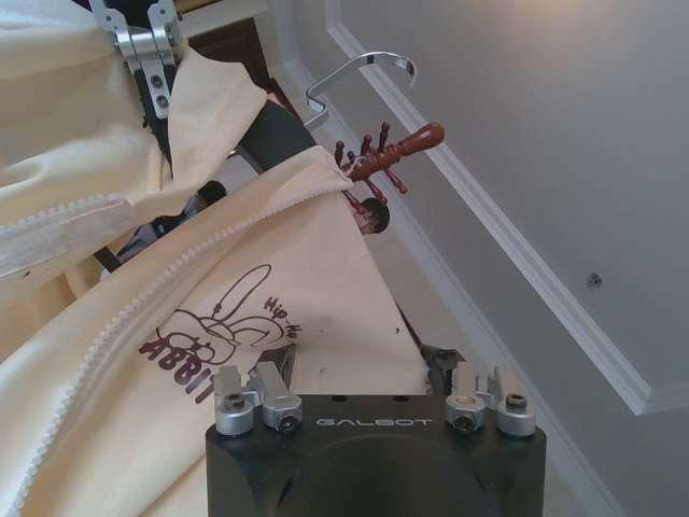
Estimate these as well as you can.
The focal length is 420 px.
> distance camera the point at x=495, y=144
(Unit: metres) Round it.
2.70 metres
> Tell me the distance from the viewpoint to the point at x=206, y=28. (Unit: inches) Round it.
169 inches
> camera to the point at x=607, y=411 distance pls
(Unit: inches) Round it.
105 inches
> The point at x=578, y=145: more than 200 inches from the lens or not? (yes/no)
no
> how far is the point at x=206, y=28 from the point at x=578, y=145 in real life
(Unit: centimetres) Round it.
384 centimetres
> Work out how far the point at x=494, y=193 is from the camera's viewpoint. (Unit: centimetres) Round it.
294 centimetres
